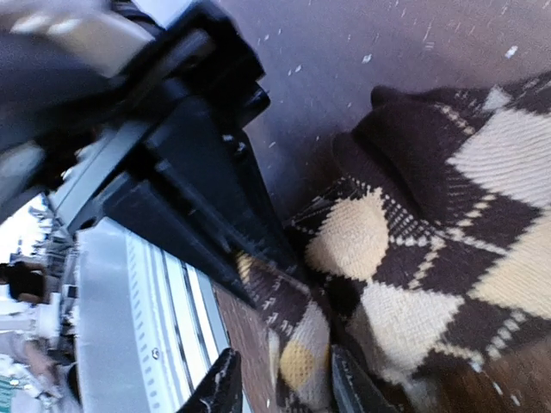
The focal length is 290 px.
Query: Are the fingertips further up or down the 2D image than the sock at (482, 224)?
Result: The fingertips are further down in the 2D image.
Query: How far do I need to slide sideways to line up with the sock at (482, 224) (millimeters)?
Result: That's 64mm right.
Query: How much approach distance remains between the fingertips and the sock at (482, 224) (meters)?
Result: The sock at (482, 224): 0.007m.
